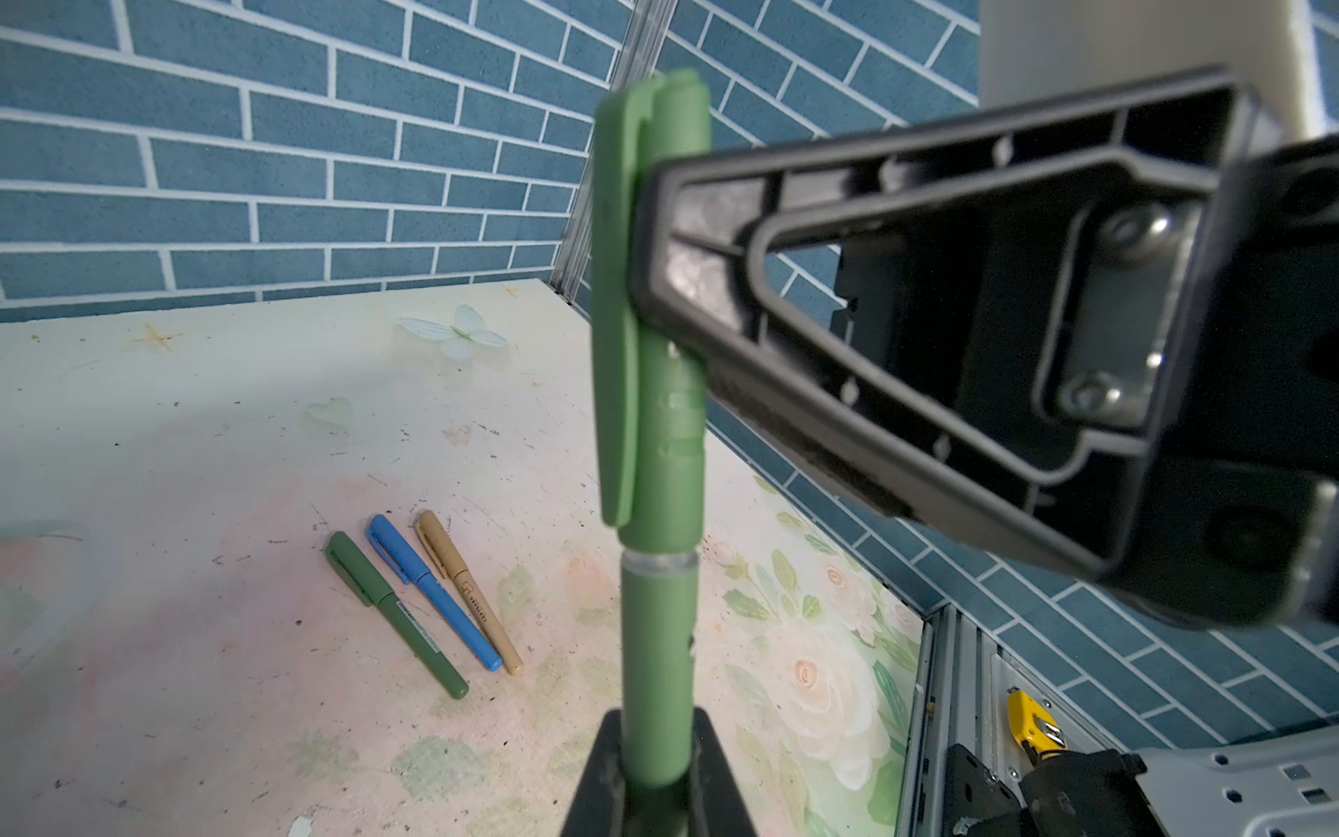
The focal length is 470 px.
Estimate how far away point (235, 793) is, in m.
0.23
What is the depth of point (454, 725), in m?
0.29
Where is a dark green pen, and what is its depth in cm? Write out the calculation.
Location: (346, 556)
Endpoints: (330, 539), (464, 695)
Apparent size = sqrt((464 - 330)^2 + (695 - 539)^2) = 206 px
Physical size ≈ 13.3 cm
Depth = focal length * physical size / apparent size = 470 * 13.3 / 206 = 30.3 cm
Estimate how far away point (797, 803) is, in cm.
35.0
